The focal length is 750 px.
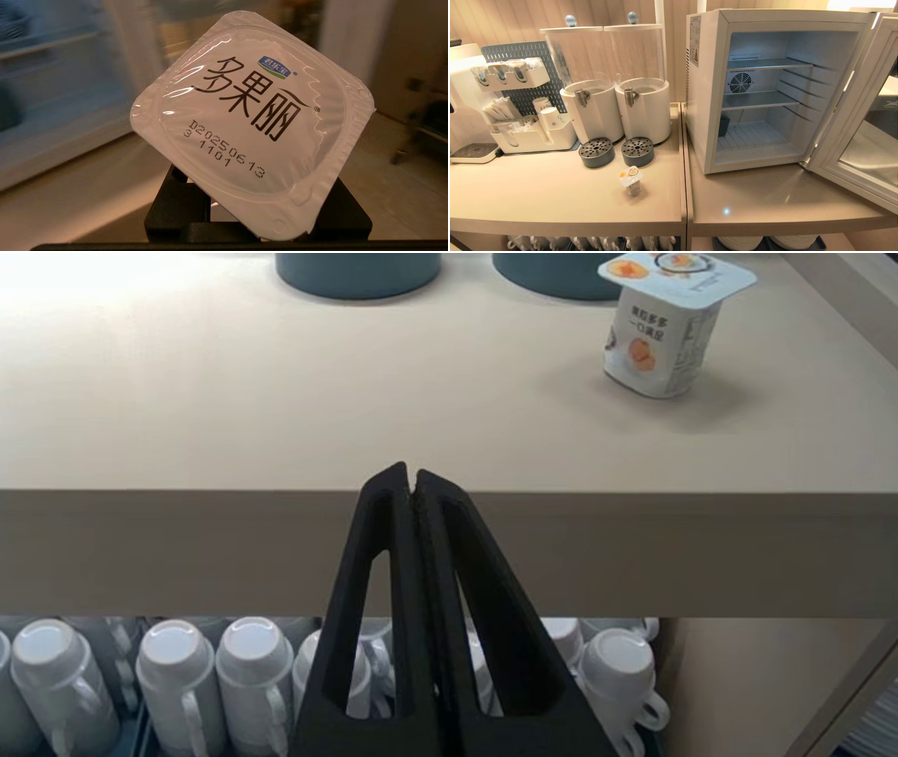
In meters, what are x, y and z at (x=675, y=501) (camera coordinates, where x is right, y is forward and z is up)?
(0.106, 0.376, 0.001)

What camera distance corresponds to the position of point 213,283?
509 mm

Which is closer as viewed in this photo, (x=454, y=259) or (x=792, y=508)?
(x=792, y=508)

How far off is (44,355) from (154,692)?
35.9 centimetres

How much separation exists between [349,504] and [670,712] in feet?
1.747

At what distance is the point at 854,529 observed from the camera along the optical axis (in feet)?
1.332

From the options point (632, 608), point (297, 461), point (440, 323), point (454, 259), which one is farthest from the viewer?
point (454, 259)

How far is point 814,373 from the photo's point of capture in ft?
1.530

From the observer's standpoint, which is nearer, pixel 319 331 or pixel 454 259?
pixel 319 331

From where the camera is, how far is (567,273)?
513 mm

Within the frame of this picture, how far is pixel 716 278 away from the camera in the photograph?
0.410m

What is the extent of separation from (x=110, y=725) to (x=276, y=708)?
197 millimetres

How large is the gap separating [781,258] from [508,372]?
0.277m

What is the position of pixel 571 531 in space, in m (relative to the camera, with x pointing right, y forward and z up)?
(0.059, 0.384, -0.014)

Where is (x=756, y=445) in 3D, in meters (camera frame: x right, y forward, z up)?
(0.154, 0.407, 0.030)

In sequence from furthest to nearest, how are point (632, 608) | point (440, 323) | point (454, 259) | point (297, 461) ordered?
1. point (454, 259)
2. point (440, 323)
3. point (632, 608)
4. point (297, 461)

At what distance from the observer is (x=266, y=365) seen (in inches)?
16.99

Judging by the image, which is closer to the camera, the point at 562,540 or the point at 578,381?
the point at 562,540

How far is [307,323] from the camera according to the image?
1.556 feet

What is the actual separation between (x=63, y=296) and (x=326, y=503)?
0.277 metres

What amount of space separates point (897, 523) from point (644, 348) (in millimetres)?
153

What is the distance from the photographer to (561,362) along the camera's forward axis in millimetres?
457

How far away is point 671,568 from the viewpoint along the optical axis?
1.349 feet
